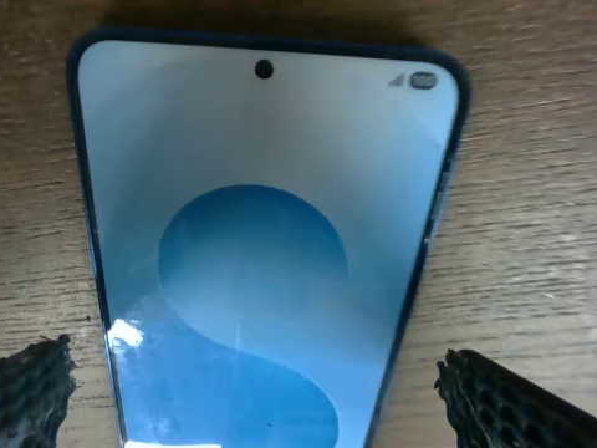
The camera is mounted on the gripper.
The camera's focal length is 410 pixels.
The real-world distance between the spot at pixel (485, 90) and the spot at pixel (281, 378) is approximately 0.091 metres.
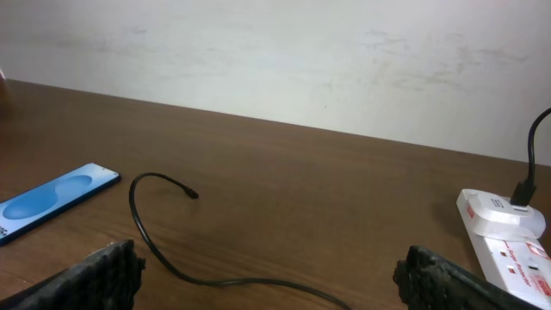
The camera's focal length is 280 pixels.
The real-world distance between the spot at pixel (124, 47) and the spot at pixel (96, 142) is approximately 0.299 metres.
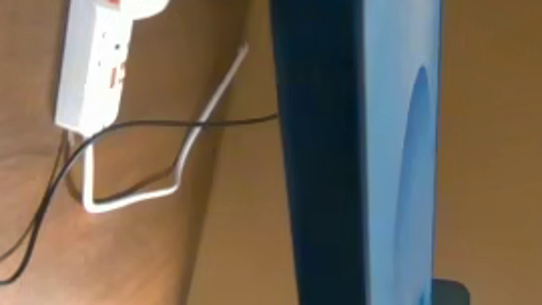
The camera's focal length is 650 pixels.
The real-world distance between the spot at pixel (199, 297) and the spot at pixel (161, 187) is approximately 0.298 metres.
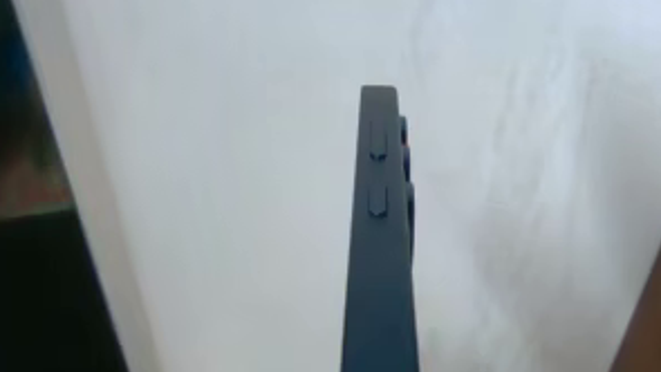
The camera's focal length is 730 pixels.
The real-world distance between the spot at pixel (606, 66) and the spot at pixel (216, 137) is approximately 0.228 metres.
